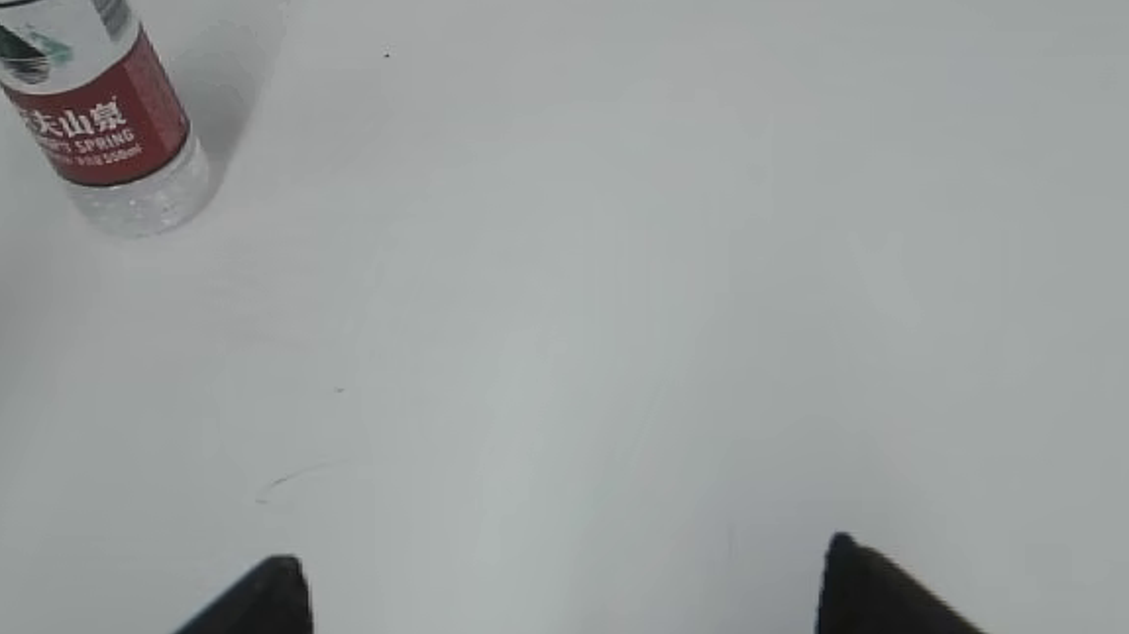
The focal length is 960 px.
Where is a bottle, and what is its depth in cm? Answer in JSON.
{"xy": [89, 106], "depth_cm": 40.2}
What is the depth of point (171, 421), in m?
0.40
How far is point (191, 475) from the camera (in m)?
0.39
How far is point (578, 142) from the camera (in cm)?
48.6
